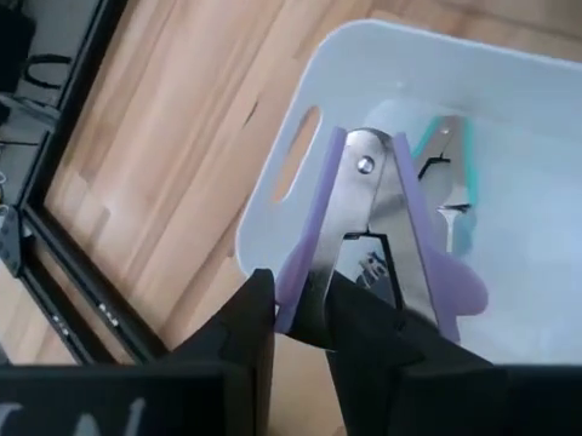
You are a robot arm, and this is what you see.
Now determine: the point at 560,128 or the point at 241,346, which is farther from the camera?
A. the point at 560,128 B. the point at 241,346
A
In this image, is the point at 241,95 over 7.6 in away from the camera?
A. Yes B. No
A
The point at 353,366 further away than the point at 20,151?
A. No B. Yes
A
